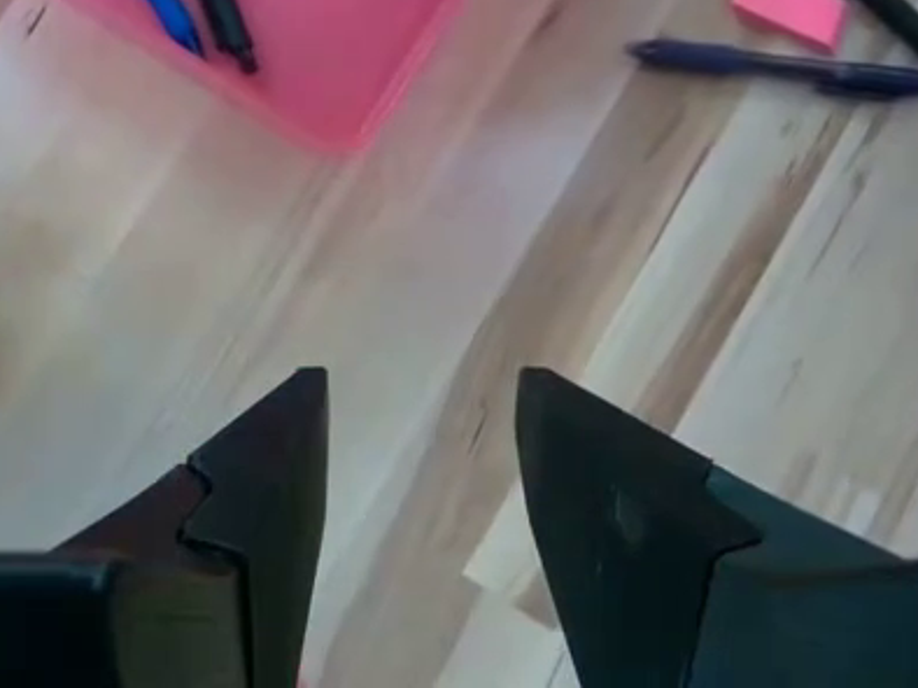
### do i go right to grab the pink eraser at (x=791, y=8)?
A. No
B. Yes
B

